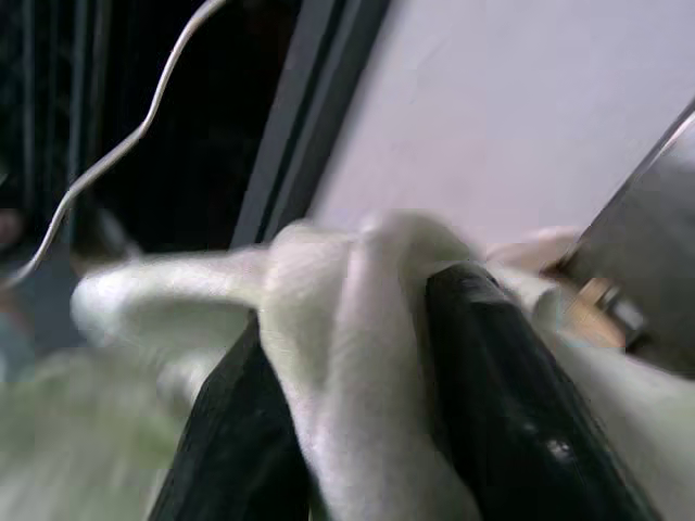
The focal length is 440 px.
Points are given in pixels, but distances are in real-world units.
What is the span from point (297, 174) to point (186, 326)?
20.69 inches

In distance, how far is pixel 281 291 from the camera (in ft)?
0.21

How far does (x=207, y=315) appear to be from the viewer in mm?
81

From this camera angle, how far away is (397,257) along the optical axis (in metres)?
0.08

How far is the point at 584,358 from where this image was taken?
0.280 ft

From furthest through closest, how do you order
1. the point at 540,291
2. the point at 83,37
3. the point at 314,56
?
the point at 83,37
the point at 314,56
the point at 540,291

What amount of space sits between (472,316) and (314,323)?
0.079 feet

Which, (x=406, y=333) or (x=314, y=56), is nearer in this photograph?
(x=406, y=333)

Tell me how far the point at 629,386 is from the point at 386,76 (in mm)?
493

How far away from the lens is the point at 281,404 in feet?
0.19

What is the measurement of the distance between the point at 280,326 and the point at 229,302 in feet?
0.06

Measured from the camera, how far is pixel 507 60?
426mm

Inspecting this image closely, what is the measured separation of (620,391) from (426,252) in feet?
0.15

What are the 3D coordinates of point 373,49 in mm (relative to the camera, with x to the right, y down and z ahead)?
(31, -242, 526)

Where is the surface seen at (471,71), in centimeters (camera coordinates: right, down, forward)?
(12.8, -18.6, 45.2)

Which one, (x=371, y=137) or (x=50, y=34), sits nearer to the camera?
(x=371, y=137)

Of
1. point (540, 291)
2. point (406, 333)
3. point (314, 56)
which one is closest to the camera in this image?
point (406, 333)

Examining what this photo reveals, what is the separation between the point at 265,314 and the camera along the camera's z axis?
0.208 feet

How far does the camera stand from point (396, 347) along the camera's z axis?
0.06 meters

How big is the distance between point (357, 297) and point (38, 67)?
1.34 m

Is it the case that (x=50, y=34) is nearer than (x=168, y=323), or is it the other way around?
(x=168, y=323)

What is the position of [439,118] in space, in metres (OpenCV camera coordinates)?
(0.101, -0.147, 0.484)

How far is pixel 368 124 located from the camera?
54.5 centimetres
